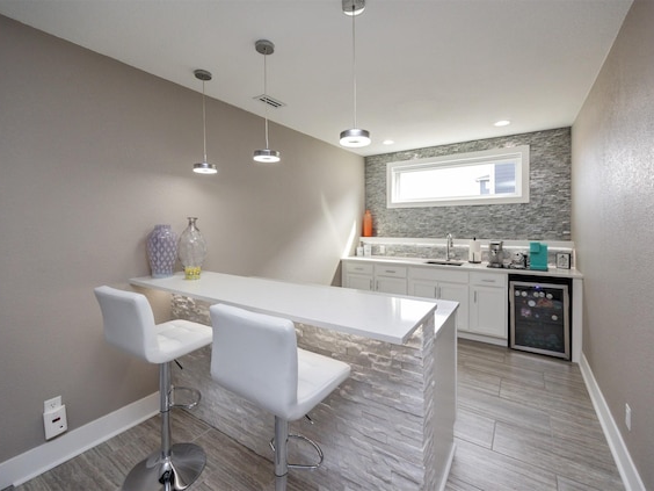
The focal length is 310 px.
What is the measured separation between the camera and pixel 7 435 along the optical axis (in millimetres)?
1787

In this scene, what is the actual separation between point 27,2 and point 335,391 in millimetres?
2516

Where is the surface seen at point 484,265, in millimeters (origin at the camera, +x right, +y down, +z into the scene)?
(1953, 245, 3763)

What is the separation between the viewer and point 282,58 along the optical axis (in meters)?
2.11

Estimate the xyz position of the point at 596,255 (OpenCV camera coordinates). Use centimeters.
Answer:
(204, 8, 226)

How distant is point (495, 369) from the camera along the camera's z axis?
9.52 feet

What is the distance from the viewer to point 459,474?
172 centimetres

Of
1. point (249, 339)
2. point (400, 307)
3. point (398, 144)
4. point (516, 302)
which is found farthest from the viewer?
point (398, 144)

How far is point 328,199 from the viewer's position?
13.9ft

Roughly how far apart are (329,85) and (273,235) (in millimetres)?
1602

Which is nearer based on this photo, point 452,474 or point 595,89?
point 452,474

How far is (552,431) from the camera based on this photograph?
6.67 feet

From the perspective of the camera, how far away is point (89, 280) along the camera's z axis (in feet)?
6.87

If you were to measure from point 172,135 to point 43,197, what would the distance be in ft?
3.17

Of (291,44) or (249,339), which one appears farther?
(291,44)

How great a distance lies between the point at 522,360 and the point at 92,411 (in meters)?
3.67

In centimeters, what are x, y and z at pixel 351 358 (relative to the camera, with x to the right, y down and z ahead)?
(12, 55, 151)

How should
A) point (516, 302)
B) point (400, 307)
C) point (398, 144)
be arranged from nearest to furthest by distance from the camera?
point (400, 307) → point (516, 302) → point (398, 144)

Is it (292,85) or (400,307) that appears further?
(292,85)

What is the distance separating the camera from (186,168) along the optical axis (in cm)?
261

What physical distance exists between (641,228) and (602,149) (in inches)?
38.7

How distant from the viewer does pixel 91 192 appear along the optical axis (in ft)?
6.85

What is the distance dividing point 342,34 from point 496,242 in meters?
3.07
